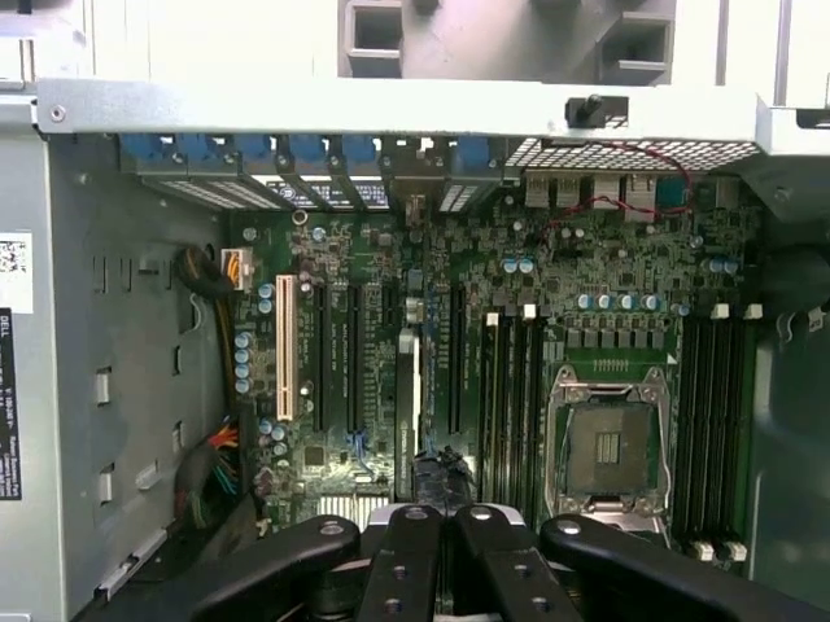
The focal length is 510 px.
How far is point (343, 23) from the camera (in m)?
0.32
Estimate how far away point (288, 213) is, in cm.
30.6
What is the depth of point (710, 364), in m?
0.31
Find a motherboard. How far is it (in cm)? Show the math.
Location: (542, 353)
Edges: (236, 369), (743, 369)
Size in pixels = 743 - 236 = 507 px
True size ≈ 31.0 cm
Depth = focal length · true size / size in pixels = 510 · 31.0 / 507 = 31.2 cm
